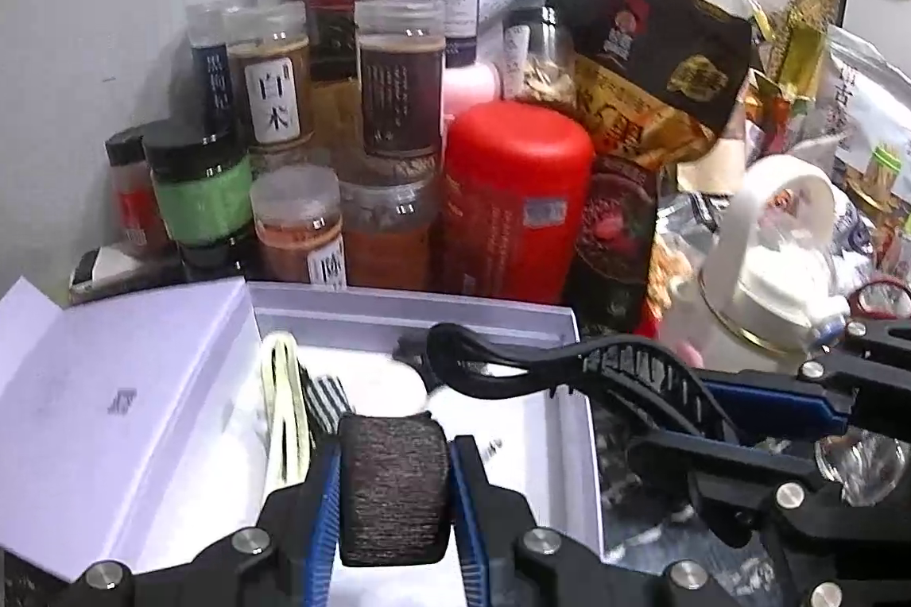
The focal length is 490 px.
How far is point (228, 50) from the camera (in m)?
0.286
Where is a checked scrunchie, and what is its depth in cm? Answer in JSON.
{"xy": [327, 400], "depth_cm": 27.9}
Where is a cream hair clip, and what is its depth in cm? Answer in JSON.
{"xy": [280, 412], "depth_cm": 26.3}
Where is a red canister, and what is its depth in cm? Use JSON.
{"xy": [517, 206], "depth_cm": 28.9}
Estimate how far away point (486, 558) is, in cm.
7.6
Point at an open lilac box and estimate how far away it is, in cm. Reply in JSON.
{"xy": [584, 444], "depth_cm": 23.9}
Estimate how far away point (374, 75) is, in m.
0.282
